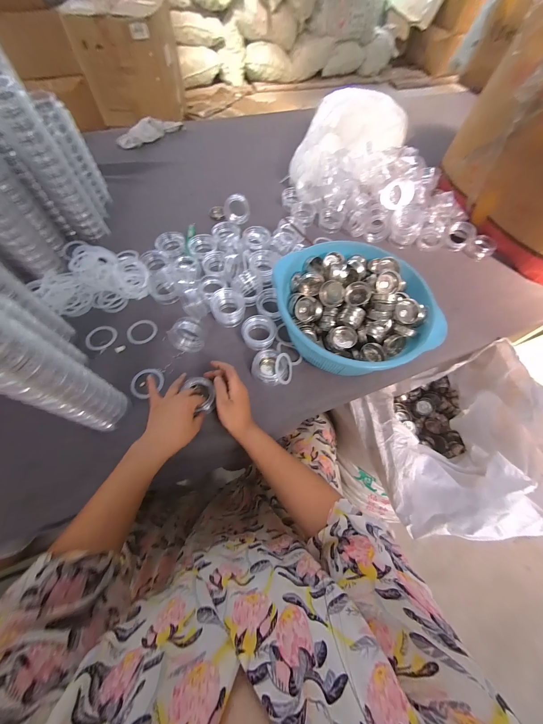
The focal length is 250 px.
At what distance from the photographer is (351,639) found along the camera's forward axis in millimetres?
203

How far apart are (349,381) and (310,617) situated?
34.1cm

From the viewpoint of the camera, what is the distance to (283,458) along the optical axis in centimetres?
37.8

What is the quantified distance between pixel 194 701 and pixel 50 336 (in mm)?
475

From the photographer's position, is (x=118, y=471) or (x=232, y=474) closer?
(x=118, y=471)

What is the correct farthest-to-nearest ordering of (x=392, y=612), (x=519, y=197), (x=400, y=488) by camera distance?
1. (x=519, y=197)
2. (x=400, y=488)
3. (x=392, y=612)

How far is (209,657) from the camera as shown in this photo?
0.687 feet

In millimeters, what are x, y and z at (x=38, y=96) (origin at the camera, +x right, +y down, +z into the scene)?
(-509, -580, 551)

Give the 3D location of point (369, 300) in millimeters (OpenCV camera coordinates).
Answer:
(175, -110, 447)

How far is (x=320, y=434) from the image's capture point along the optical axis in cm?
61.2

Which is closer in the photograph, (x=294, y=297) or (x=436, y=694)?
(x=436, y=694)

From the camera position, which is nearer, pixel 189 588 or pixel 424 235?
pixel 189 588

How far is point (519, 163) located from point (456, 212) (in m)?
0.143

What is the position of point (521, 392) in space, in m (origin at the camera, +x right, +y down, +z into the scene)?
(0.502, 0.060, 0.506)

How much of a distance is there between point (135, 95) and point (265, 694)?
91.80 inches

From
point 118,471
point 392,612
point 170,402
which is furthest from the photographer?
point 170,402

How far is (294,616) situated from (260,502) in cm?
27.9

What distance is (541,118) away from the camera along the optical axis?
1.678 feet

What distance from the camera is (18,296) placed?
40.9 centimetres

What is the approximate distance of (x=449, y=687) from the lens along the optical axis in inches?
6.58

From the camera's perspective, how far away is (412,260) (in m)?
0.710

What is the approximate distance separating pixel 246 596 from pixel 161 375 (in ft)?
1.202

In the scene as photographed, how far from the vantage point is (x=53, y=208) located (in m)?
0.600
